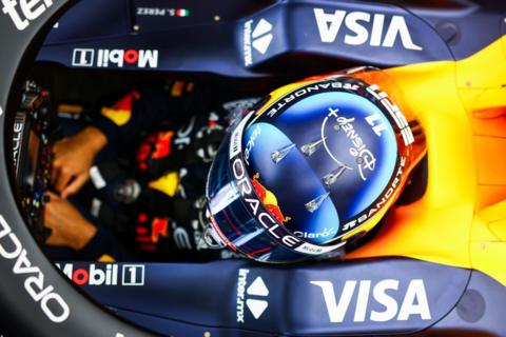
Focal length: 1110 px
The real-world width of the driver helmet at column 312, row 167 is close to 0.22 meters.
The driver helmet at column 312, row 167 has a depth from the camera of 1.46 meters.
